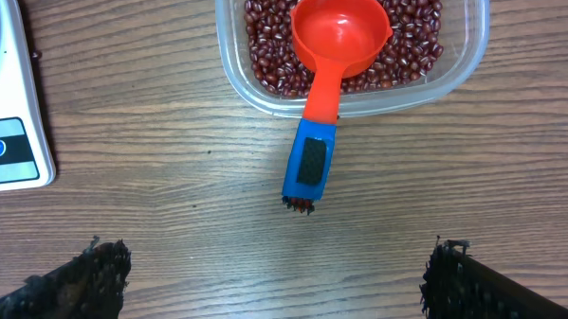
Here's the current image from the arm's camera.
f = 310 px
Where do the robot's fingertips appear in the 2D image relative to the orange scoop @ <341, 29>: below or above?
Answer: below
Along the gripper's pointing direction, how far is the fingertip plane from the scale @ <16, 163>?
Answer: 6.3 inches
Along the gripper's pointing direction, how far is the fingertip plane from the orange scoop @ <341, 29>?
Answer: 6.7 inches
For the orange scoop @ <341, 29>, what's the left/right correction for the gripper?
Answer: 1.7 inches right
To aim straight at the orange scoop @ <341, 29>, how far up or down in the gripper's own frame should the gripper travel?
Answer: 2.2 inches up
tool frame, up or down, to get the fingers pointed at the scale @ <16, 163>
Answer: down
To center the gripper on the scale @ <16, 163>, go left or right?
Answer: left
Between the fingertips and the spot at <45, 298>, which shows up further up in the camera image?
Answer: the fingertips
